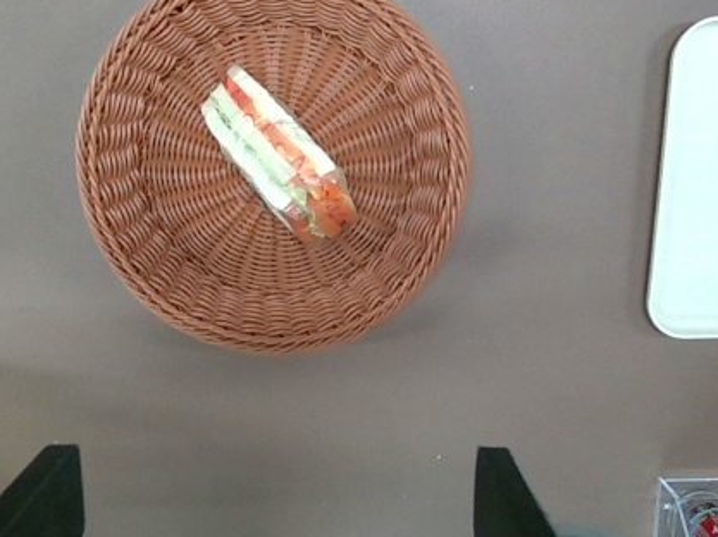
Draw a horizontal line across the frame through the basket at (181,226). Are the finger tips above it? No.
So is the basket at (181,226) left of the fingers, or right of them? Left.
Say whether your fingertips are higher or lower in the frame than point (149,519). Higher.
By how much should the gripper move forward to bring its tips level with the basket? 0.391 m.
